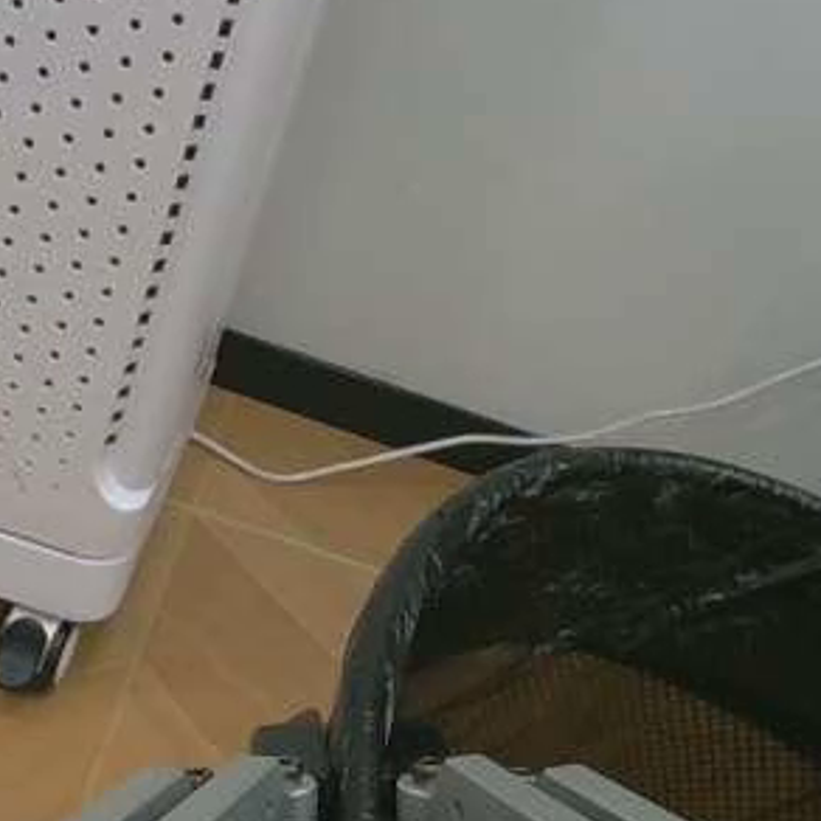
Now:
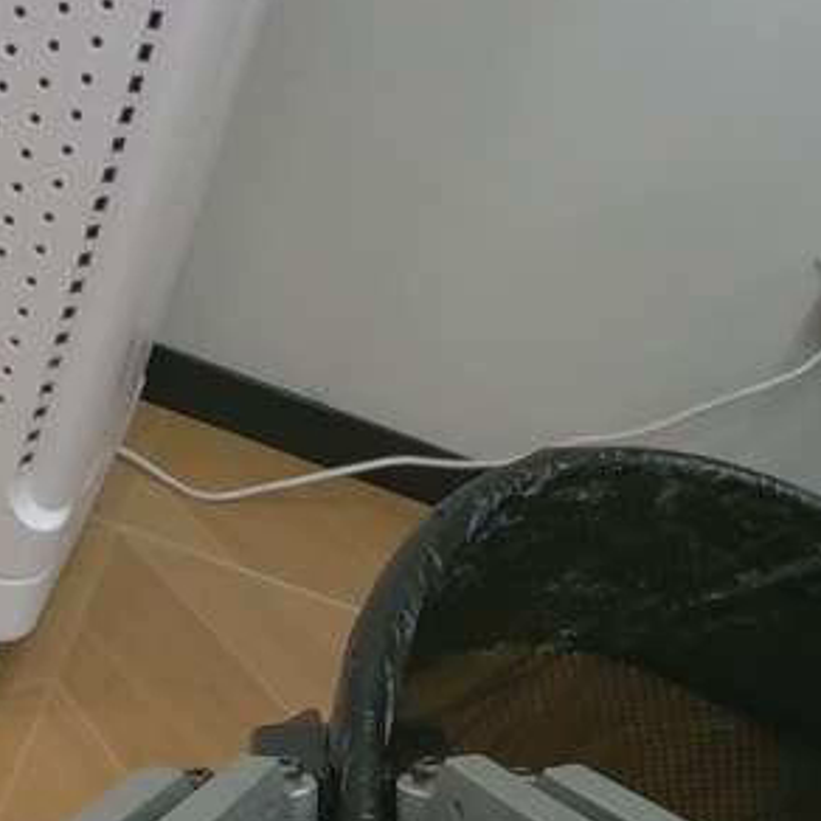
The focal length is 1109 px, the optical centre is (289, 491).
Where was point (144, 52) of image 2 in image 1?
[225, 28]
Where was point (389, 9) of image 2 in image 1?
out of view
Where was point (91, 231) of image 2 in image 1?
[173, 210]
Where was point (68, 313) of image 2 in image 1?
[151, 292]
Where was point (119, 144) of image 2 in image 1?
[200, 122]
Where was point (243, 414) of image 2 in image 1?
[310, 396]
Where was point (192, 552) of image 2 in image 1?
[266, 534]
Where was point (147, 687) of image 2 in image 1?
[228, 667]
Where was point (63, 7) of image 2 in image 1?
out of view
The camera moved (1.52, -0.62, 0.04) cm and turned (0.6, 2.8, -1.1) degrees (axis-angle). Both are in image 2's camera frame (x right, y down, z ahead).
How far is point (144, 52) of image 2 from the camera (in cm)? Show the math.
Match in image 1: (225, 28)
Lens distortion: small
Corrected for the turn = (225, 28) rotated by (-0.6, -2.8, 1.1) degrees = (180, 38)
Parallax in x = 180 - 144 = 36 px
Pixels from centre = 180 - 289 = -109 px
Depth = (focal length * move right - pixels from centre * move ahead) / parallax = (1109 * 1.52 - (-109) * 0.04) / 36 = (1685.68 - (-4.36)) / 36 = 1690.04 / 36 = 46.9 cm
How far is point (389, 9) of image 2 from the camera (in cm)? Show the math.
Match in image 1: out of view, so can't triangulate
Depth ~ 90.6 cm
